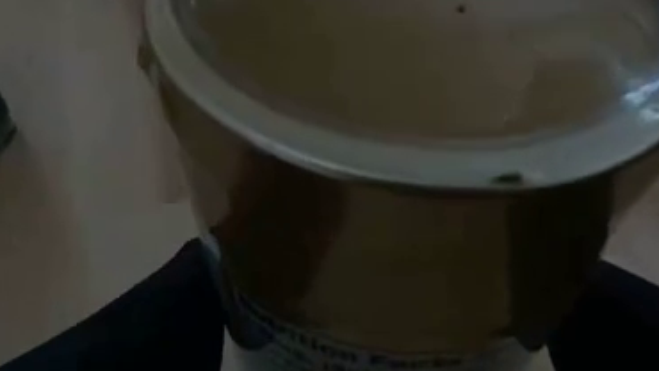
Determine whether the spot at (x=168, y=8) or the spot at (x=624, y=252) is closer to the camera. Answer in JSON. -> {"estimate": "spot at (x=168, y=8)"}
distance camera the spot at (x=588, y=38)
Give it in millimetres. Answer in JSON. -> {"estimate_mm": 64}
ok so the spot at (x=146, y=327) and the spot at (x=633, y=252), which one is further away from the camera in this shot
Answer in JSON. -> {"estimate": "spot at (x=633, y=252)"}
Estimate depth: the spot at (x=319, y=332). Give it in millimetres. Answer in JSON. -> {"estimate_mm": 64}
